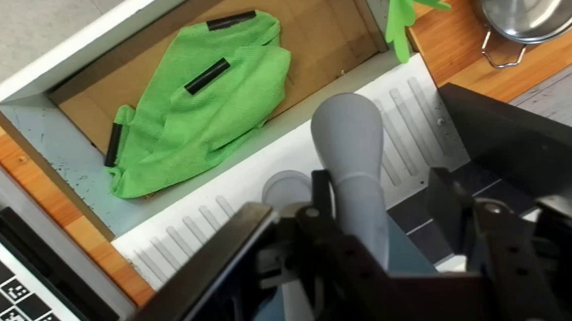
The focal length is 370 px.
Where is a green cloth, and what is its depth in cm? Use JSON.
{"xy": [184, 131], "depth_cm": 37.1}
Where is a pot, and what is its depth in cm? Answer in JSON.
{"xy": [531, 3], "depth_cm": 29.7}
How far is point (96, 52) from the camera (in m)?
0.333
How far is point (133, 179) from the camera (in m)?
0.369
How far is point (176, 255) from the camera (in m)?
0.331
